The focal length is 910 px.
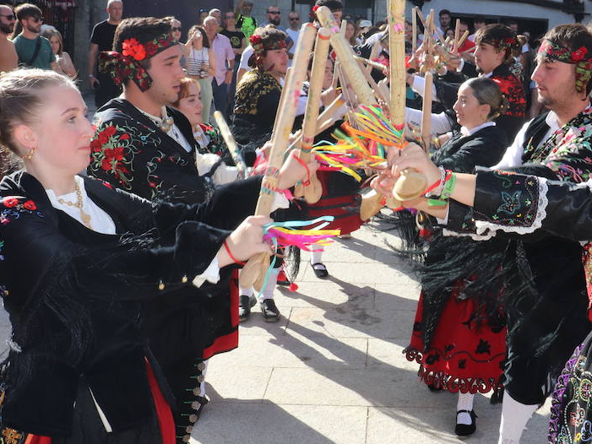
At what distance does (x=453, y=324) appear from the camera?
457 cm

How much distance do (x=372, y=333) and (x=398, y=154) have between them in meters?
3.91

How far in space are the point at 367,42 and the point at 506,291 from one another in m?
6.31

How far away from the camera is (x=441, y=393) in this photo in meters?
5.02

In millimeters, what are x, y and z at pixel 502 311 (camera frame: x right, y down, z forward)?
(935, 407, 4036)

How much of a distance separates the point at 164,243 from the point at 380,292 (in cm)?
460

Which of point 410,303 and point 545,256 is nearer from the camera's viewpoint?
point 545,256

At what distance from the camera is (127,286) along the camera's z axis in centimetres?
221

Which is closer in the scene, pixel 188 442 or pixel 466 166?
pixel 188 442

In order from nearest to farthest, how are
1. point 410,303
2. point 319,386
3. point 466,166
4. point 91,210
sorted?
1. point 91,210
2. point 466,166
3. point 319,386
4. point 410,303

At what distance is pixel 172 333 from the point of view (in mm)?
3106

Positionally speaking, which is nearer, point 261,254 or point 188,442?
point 261,254

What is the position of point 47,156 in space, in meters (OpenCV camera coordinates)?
(-0.63, -0.17, 2.42)

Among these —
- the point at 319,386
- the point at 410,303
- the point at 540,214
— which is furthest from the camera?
the point at 410,303

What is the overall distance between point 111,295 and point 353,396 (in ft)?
9.62

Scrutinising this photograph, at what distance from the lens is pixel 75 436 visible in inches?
91.1

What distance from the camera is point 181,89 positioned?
382cm

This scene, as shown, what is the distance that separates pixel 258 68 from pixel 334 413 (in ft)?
8.07

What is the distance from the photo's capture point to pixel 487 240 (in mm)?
3135

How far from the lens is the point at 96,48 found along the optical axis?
11.8 meters

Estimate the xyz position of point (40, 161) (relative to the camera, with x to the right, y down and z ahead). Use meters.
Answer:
(-0.65, -0.15, 2.43)

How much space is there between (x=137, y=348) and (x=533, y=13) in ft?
63.5

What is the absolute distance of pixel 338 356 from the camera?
5554 millimetres
